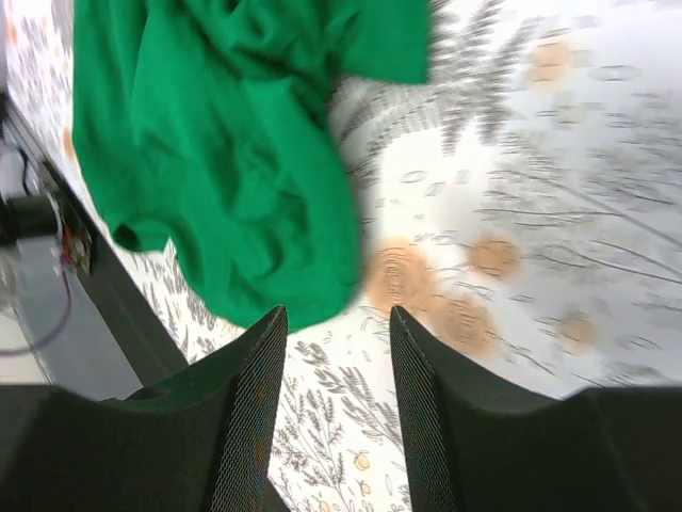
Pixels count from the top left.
### Measured only along the gripper's pointing direction, how far away from the fingertips is the green cloth @ [205, 144]?
10 centimetres

### From the wrist camera, does the green cloth @ [205, 144] show up left or right of the gripper?
left

